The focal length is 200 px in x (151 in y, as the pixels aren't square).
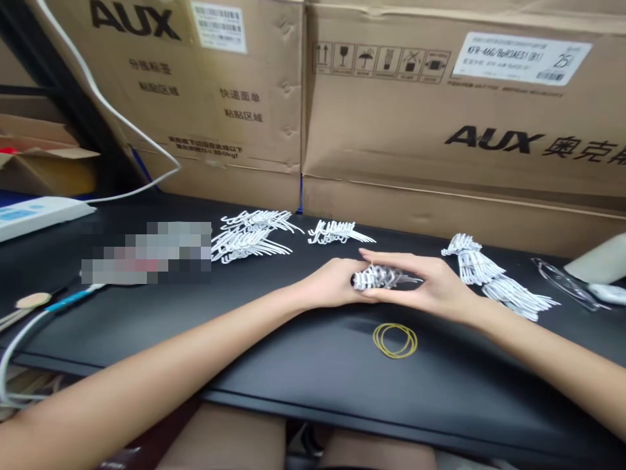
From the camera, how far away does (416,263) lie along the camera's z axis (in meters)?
0.201

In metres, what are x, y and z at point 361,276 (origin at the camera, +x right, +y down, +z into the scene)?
(0.058, 0.065, 0.235)

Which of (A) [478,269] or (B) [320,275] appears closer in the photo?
(B) [320,275]

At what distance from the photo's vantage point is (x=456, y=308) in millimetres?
181

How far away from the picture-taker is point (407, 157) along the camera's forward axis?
336 millimetres

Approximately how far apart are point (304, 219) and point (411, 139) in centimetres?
33.7

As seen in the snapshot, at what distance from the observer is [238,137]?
0.405 m

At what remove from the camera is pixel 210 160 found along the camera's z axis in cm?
46.0

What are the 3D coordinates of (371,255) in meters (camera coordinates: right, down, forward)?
(0.072, 0.033, 0.240)

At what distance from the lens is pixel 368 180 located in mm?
396

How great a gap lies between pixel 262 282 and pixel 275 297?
0.132 m

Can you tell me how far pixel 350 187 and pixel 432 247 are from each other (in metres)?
0.237

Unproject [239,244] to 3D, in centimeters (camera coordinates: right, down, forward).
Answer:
(-10.9, 1.9, 33.9)

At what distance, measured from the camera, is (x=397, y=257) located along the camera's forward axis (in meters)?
0.219

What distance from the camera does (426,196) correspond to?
1.270ft

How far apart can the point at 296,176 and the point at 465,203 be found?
0.353m

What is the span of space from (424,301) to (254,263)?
0.861 feet

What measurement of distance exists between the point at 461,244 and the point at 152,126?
0.655m

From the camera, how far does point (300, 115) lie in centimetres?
34.5
